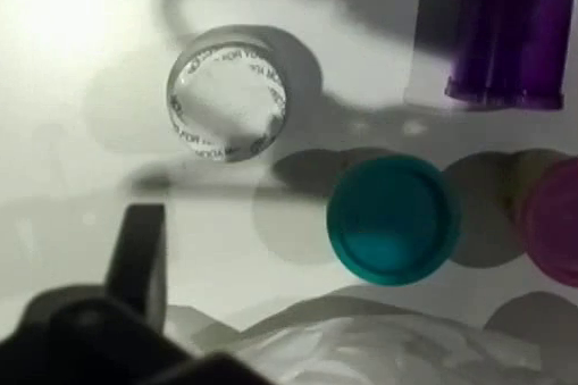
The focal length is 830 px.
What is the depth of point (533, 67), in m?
0.32
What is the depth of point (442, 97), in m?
0.36
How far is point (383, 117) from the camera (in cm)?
36.6
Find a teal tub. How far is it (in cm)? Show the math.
Pixel: (393, 218)
Edges: (373, 157), (407, 283)
Apparent span = sqrt((407 - 373)**2 + (283 - 157)**2) = 131 px
Actual span ~ 5.1 cm
Distance from the camera = focal length * actual span / apparent span = 830 * 5.1 / 131 = 32.3 cm
